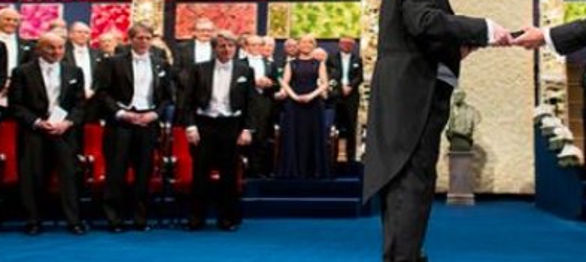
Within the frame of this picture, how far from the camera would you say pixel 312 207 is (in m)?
6.37

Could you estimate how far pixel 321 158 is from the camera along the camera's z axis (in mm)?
6793

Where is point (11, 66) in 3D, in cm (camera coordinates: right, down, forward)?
(-252, -58, 612)

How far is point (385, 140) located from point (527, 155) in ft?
25.0

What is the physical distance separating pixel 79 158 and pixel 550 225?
3.95 m

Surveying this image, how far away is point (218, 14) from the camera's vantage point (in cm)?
1227

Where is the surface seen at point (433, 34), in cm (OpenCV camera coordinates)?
(45, -31, 206)

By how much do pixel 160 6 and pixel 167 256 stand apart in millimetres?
8554

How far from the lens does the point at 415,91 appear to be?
214 cm

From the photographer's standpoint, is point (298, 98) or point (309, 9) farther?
point (309, 9)

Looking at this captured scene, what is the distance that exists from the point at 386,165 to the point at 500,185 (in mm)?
7495

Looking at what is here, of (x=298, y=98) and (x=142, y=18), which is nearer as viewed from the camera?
(x=298, y=98)

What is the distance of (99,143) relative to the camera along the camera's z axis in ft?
19.1

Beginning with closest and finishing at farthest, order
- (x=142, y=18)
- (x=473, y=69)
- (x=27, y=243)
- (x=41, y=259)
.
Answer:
(x=41, y=259) → (x=27, y=243) → (x=473, y=69) → (x=142, y=18)

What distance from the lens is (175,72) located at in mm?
6619

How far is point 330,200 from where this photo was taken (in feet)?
21.0

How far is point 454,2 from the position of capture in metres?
9.72

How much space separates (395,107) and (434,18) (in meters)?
0.32

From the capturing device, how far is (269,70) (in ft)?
23.5

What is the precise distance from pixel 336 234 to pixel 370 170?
281 cm

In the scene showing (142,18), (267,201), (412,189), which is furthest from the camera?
(142,18)

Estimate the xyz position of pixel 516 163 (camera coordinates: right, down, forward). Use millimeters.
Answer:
(3184, 456, 9152)

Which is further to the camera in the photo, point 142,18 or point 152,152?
point 142,18
